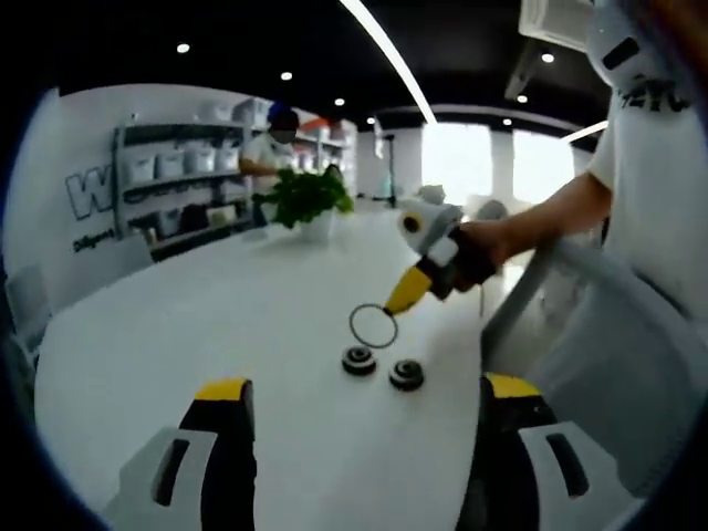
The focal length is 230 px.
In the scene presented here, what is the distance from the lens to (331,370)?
28.3cm

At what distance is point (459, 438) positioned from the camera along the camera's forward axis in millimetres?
176

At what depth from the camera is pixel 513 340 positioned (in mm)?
278

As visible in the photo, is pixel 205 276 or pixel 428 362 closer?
pixel 428 362

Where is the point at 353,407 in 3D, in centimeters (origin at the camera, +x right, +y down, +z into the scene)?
(-0.9, 14.8, 22.7)

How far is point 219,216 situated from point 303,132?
2.045m

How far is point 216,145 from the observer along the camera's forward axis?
2155 millimetres

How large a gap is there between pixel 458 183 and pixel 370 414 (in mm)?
5179

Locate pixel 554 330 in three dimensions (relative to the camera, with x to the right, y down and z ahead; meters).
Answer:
(0.224, 0.068, 0.198)

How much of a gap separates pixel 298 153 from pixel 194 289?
131.49 inches

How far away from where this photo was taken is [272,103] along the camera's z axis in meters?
2.707

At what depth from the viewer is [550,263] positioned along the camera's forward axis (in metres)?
0.254

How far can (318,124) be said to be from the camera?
3.415 m

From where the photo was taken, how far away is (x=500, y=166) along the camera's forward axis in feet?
13.027

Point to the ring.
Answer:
(375, 326)

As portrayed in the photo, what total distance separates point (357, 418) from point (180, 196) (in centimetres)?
287.3

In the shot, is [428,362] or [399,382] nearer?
[399,382]

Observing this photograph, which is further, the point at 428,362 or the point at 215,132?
the point at 215,132
